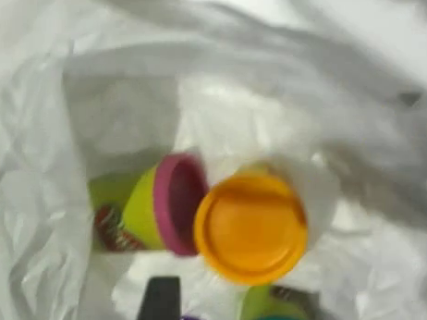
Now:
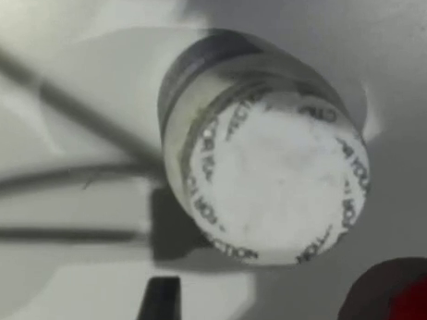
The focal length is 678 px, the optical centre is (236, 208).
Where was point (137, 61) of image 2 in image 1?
out of view
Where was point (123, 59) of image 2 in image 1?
out of view
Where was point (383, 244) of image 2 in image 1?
out of view
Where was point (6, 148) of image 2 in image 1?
out of view
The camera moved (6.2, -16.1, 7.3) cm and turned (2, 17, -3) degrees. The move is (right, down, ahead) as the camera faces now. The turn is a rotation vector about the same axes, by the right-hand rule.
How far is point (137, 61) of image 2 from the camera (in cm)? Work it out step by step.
Same point in image 1: out of view, so can't triangulate
Depth by eye ≈ 21.1 cm
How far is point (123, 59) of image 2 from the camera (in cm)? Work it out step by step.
Same point in image 1: out of view, so can't triangulate
Depth by eye ≈ 21.0 cm
